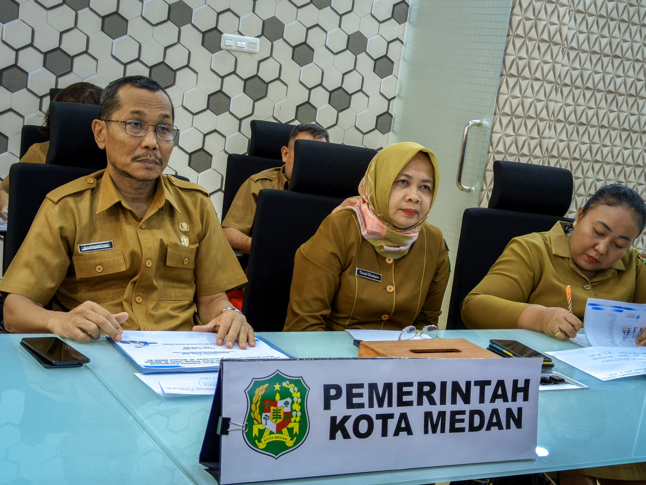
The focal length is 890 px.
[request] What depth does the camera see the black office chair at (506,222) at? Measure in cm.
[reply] around 230.5 centimeters
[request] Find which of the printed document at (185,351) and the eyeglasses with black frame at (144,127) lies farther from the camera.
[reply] the eyeglasses with black frame
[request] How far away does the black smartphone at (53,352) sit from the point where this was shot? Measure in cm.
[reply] around 138.1 centimeters
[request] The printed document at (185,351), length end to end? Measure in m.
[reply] around 0.303 meters
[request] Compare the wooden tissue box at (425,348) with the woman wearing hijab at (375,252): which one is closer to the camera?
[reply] the wooden tissue box
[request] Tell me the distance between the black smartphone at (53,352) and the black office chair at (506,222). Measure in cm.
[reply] around 130.6 centimeters
